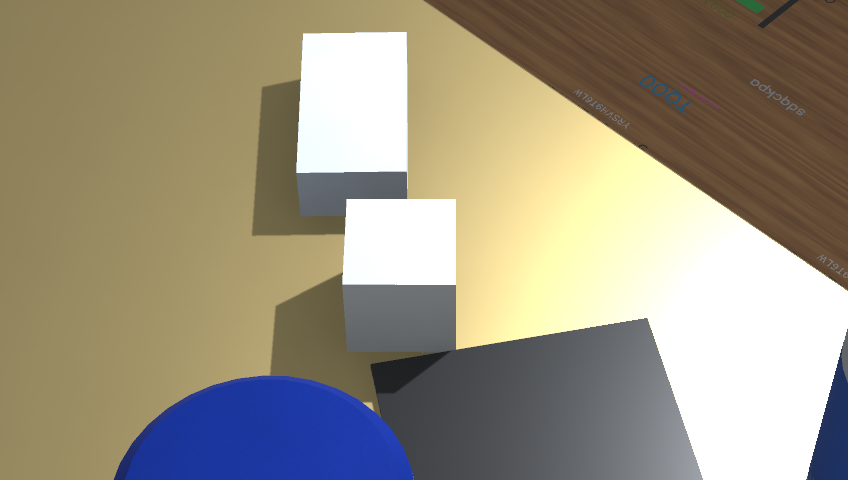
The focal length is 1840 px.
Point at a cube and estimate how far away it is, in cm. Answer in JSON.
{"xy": [400, 275], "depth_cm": 57.6}
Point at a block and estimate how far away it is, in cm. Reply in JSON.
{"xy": [352, 120], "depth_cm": 63.6}
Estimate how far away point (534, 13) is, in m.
1.651
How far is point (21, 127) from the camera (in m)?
0.668
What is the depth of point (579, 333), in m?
0.601
